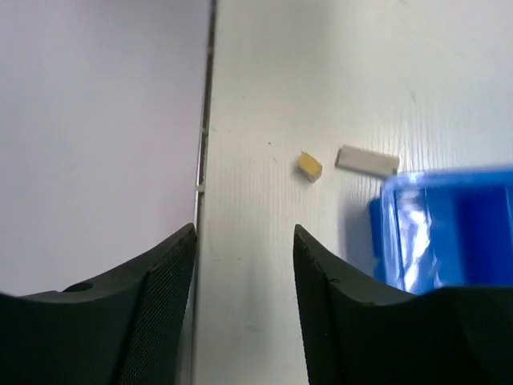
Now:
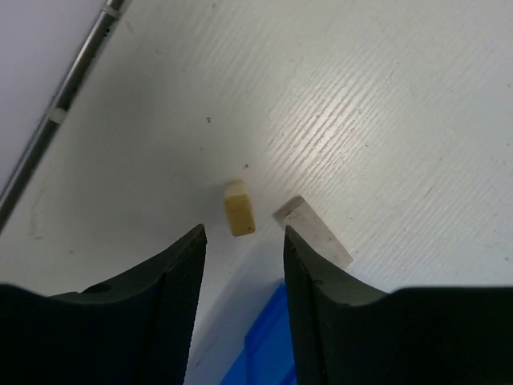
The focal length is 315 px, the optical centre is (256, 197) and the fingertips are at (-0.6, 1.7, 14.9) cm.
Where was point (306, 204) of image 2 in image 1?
[350, 146]
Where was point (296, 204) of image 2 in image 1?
[343, 150]
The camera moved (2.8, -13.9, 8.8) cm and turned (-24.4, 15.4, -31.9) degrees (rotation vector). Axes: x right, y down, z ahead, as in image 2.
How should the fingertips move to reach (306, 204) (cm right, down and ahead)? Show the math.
Same point in image 1: (350, 146)
Lens distortion: small
Without the rotation = (350, 146) rotated by (24.4, -15.4, 31.9) degrees = (325, 46)
Shift in y = 46 - 204 = -158 px
Pixels from centre = 46 - 197 = -151 px
Depth = (focal length * move down - pixels from centre * move ahead) / shift = (315 * (-13.9) - (-151) * 8.8) / (-158) = (-4378.5 - (-1328.8)) / (-158) = -3049.7 / (-158) = 19.3 cm
Right of the camera = (x - centre x) * depth / focal length = (306 - 256) * 19.3 / 315 = 3.1 cm
Down from the camera = (y - centre y) * depth / focal length = (204 - 197) * 19.3 / 315 = 0.4 cm
From the fingertips = (right, down, depth) - fingertips = (3.1, 0.4, 19.3) - (-0.6, 1.7, 14.9) = (3.7, -1.3, 4.4) cm
Would the fingertips close on that exact spot? no
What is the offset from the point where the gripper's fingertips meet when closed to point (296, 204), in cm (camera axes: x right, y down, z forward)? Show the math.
Same point in image 1: (343, 150)
Lens distortion: small
Without the rotation = (343, 150) rotated by (24.4, -15.4, 31.9) degrees = (316, 45)
Shift in y = 45 - 204 = -159 px
Pixels from centre = 45 - 197 = -152 px
Depth = (focal length * move down - pixels from centre * move ahead) / shift = (315 * (-13.9) - (-152) * 8.8) / (-159) = (-4378.5 - (-1337.6)) / (-159) = -3040.9 / (-159) = 19.1 cm
Right of the camera = (x - centre x) * depth / focal length = (296 - 256) * 19.1 / 315 = 2.4 cm
Down from the camera = (y - centre y) * depth / focal length = (204 - 197) * 19.1 / 315 = 0.4 cm
From the fingertips = (right, down, depth) - fingertips = (2.4, 0.4, 19.1) - (-0.6, 1.7, 14.9) = (3.0, -1.3, 4.2) cm
Would the fingertips close on that exact spot? no
